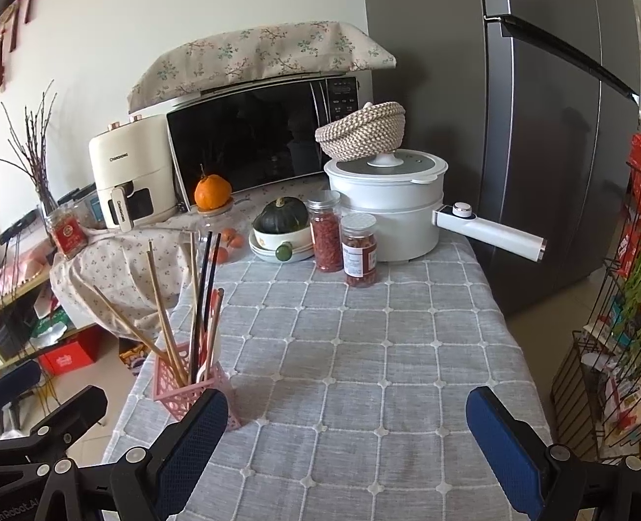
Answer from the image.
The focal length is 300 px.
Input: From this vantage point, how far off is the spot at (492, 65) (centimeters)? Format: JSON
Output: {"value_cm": 43.6}
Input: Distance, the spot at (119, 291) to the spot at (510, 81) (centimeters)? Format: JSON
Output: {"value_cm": 102.1}
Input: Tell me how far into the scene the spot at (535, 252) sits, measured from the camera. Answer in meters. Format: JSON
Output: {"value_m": 0.399}
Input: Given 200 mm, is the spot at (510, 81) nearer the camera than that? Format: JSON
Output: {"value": false}
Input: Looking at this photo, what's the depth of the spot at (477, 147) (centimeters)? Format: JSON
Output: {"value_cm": 56.4}
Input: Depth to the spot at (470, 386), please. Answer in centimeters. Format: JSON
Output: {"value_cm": 32.4}
